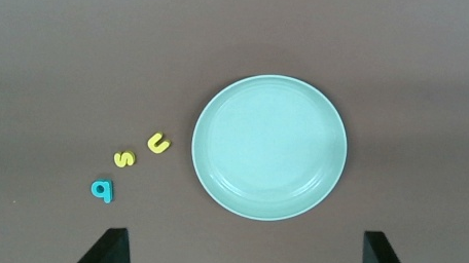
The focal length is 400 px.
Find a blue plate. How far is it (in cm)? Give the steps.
Location: (269, 137)
Edges: (192, 147), (346, 147)
Apparent span = 346 - 192 = 154 px
Real span: about 19.7 cm
Distance from the camera = focal length * real span / apparent span = 400 * 19.7 / 154 = 51.2 cm
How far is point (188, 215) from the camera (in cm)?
55.1
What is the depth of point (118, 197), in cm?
54.2
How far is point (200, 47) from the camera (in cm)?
50.0
